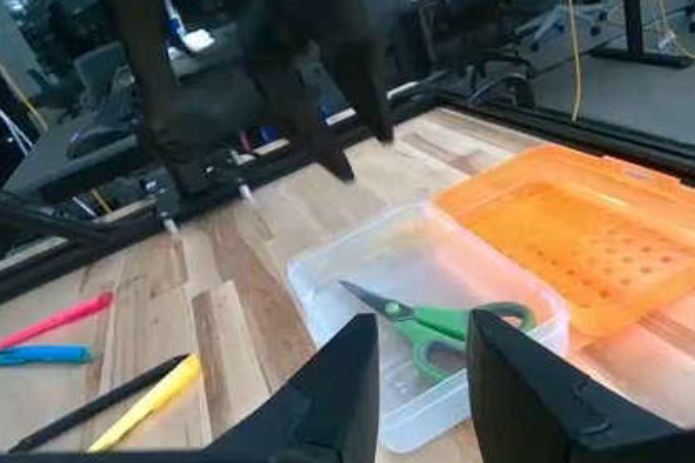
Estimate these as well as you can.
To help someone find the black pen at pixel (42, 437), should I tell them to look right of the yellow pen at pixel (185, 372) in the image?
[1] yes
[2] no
2
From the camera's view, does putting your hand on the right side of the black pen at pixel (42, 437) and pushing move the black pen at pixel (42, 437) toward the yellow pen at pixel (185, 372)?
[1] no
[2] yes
1
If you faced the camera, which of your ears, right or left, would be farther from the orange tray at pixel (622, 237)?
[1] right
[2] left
1
